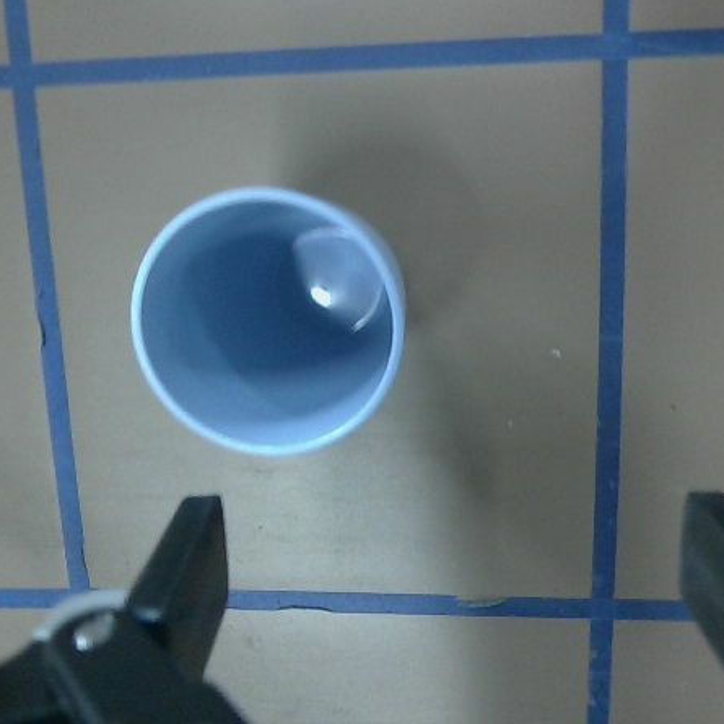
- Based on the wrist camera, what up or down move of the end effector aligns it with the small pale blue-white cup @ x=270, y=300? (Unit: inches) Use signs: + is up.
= +0.7
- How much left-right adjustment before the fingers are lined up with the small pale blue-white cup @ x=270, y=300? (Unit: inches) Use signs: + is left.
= +2.6
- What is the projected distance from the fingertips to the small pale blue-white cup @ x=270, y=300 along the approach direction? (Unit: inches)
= 6.3
